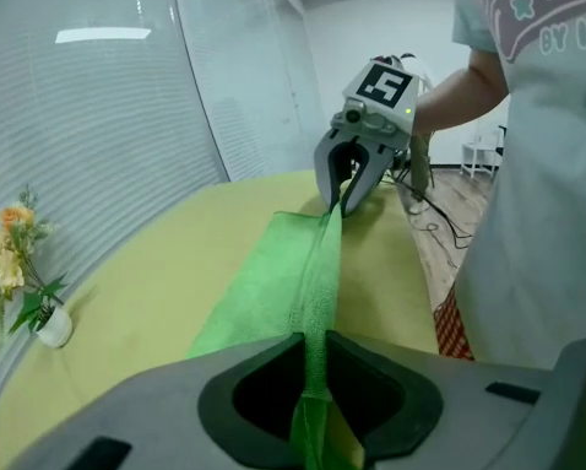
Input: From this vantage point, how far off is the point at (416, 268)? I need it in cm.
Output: I'd estimate 15.1 centimeters.
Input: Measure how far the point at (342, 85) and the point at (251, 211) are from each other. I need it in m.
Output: 2.656 meters or so.
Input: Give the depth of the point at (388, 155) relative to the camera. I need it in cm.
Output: The point at (388, 155) sits about 19.7 centimeters away.
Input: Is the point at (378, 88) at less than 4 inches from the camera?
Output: No
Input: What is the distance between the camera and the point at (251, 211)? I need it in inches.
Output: Roughly 13.7 inches from the viewpoint.
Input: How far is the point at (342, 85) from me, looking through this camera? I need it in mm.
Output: Approximately 2020 millimeters.
